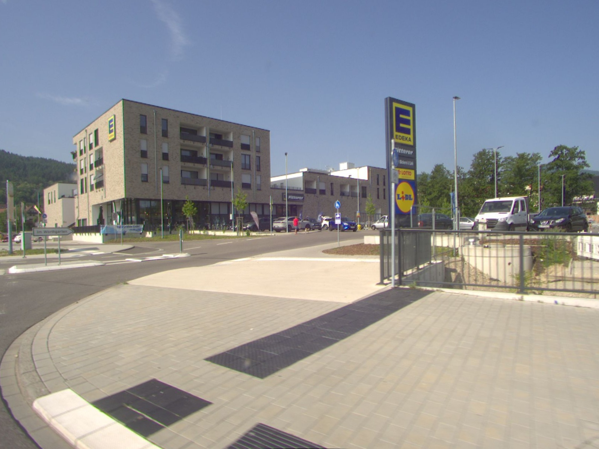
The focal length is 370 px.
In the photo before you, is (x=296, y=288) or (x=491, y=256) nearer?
(x=296, y=288)

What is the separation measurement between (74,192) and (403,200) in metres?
76.5

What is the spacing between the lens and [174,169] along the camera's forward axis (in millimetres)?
51853

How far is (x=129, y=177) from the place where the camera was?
47.7 metres

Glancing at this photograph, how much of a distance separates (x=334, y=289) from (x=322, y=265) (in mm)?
5542

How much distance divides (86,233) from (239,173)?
2326cm

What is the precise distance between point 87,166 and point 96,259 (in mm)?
44698

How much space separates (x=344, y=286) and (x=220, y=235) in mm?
35831

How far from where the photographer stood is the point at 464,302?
6998 mm

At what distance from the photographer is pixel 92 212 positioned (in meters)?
58.4

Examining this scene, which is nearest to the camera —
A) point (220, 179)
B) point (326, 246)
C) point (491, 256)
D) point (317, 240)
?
point (491, 256)

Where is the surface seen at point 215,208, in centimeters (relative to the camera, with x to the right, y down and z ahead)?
(-1327, -243, 5846)

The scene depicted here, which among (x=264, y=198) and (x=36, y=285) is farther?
(x=264, y=198)

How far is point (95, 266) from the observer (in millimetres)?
18436

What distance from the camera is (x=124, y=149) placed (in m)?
48.0

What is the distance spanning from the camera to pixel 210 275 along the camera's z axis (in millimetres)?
11964

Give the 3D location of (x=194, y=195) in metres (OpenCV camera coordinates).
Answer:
(-15.39, -4.00, 53.87)

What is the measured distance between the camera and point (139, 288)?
377 inches

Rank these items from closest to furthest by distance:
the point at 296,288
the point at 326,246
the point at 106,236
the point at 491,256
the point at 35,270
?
1. the point at 296,288
2. the point at 491,256
3. the point at 35,270
4. the point at 326,246
5. the point at 106,236

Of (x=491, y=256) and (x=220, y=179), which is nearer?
(x=491, y=256)

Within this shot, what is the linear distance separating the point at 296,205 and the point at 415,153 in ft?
158

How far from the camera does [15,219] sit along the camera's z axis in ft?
99.2

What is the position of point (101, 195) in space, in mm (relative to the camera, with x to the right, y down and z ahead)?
(-29513, -4179, 54964)
